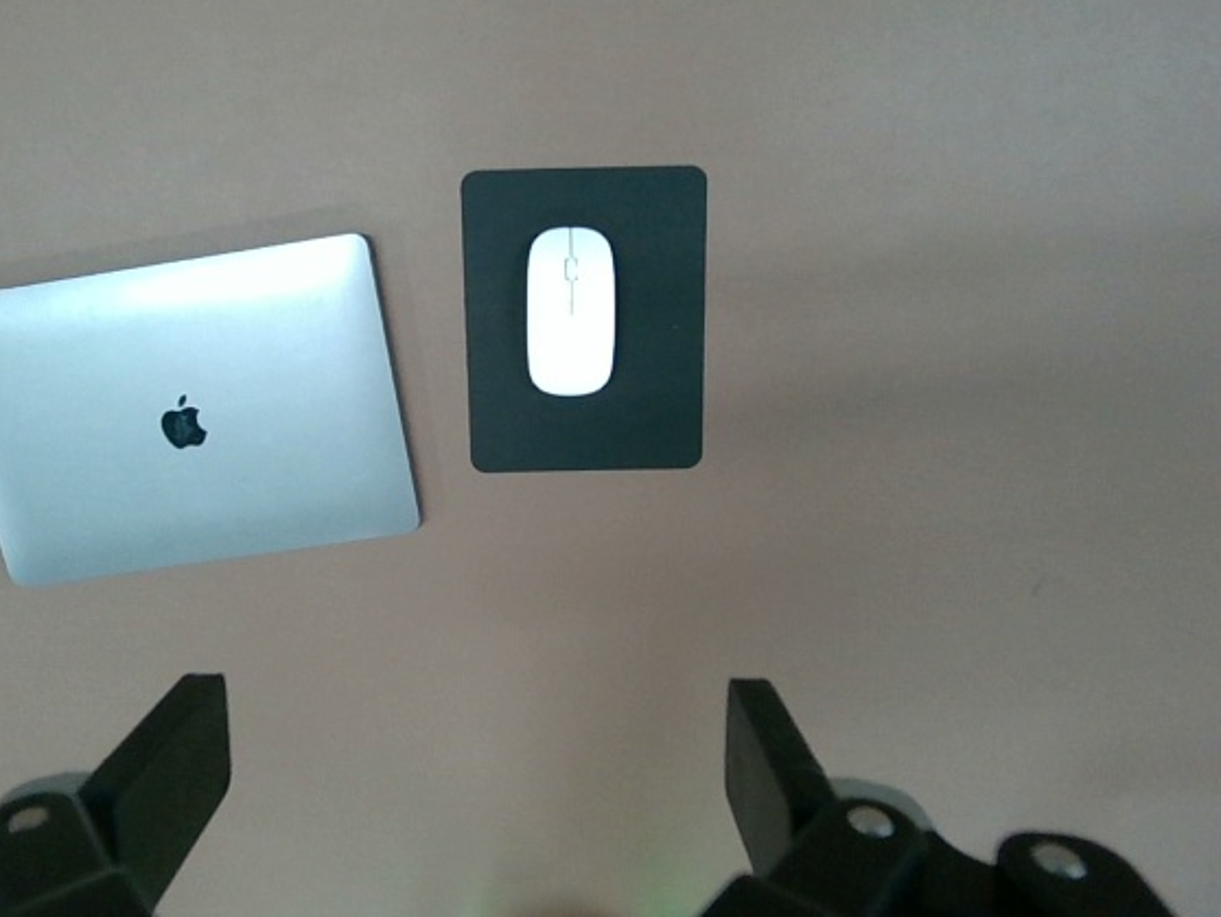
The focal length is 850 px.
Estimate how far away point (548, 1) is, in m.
0.54
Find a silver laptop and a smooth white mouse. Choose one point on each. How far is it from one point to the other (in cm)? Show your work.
Silver laptop: at (189, 412), depth ≈ 59.0 cm
Smooth white mouse: at (570, 259), depth ≈ 56.1 cm
Difference in the image plane ≈ 28.3 cm
Depth difference = 59.0 − 56.1 = 2.9 cm
Total distance = √(difference in the image plane² + depth difference²) = √(28.3² + 2.9²) = 28.4 cm
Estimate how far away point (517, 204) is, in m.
0.57
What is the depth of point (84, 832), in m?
0.10
